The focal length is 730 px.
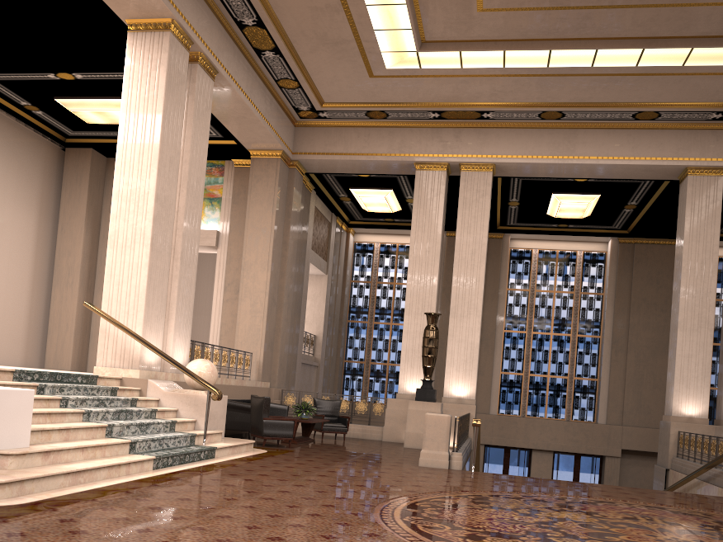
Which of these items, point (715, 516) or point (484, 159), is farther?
point (484, 159)

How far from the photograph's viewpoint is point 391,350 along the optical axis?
23.8 metres

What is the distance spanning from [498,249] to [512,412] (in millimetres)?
5161

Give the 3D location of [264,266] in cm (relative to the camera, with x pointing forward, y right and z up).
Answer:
(1653, -219, 9)

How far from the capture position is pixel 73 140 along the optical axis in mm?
17806

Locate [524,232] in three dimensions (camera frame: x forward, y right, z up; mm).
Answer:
(22911, 5024, 1165)

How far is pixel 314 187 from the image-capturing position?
19.7 meters

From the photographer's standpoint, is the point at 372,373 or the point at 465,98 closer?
the point at 465,98

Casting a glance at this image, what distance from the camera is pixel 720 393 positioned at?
50.8ft

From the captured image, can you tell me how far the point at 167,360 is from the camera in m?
9.76

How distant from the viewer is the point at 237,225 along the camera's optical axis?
17.6 metres

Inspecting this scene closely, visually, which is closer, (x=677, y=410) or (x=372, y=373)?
(x=677, y=410)

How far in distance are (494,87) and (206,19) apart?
5858 mm

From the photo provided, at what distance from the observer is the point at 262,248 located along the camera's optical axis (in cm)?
1662

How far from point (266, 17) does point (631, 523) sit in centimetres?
1000

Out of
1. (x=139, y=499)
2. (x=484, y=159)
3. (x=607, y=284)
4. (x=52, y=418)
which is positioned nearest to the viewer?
(x=139, y=499)

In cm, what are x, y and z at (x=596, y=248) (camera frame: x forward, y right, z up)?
(2319, 733, 66)

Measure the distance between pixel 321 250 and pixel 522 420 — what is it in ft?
25.9

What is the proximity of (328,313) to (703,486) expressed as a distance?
40.5ft

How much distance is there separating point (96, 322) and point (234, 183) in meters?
4.83

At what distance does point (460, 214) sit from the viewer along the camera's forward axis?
16666mm

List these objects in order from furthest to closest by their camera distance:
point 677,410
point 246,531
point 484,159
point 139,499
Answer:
point 484,159, point 677,410, point 139,499, point 246,531

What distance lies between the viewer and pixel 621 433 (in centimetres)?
2115
